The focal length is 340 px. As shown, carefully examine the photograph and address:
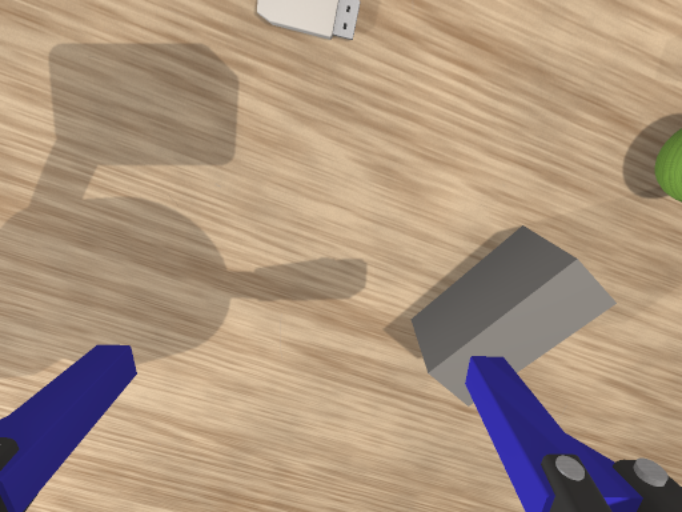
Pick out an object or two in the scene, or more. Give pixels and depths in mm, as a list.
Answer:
- plug [313, 16]: 143 mm
- block [508, 310]: 150 mm

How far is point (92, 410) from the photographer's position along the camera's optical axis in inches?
3.26

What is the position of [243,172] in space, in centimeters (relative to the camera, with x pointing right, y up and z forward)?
(-5.0, 4.3, 17.4)

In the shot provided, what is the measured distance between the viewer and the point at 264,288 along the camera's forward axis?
0.654 feet

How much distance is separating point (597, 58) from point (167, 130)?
0.202 m

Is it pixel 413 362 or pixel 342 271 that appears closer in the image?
pixel 342 271

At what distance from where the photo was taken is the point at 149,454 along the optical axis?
0.253 m

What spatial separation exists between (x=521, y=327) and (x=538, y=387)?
0.102 m

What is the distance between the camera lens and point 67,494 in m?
0.271

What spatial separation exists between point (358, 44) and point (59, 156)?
0.519 feet

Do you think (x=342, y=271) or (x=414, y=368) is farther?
(x=414, y=368)

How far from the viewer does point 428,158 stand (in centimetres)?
17.0

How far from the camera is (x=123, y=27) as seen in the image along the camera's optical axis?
0.496 ft

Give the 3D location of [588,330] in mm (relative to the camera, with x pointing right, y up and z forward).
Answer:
(149, -45, 206)

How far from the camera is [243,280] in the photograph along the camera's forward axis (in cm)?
19.8

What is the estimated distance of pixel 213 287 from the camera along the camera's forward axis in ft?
0.654

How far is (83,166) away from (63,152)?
11mm

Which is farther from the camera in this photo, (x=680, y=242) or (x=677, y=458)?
(x=677, y=458)
